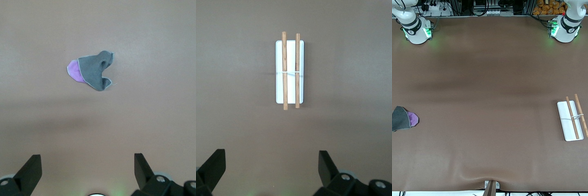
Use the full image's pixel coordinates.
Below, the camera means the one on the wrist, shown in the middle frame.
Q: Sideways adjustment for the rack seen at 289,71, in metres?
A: Right 0.034 metres.
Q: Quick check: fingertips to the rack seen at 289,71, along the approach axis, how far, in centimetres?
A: 40.2 centimetres.
